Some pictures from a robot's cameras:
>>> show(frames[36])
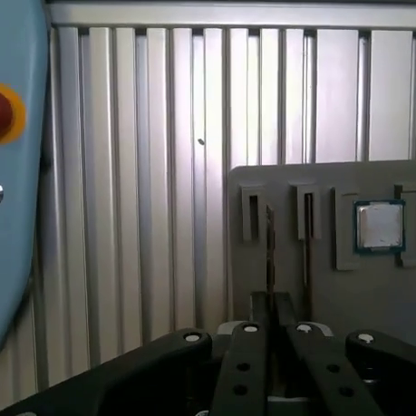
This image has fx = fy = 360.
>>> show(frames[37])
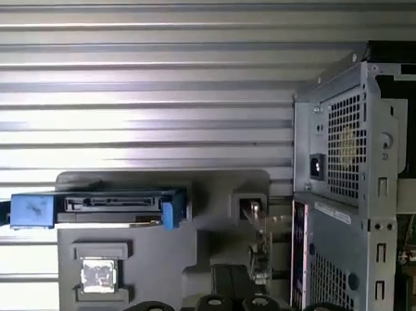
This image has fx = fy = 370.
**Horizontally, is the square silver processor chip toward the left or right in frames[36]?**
right

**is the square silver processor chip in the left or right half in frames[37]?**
left

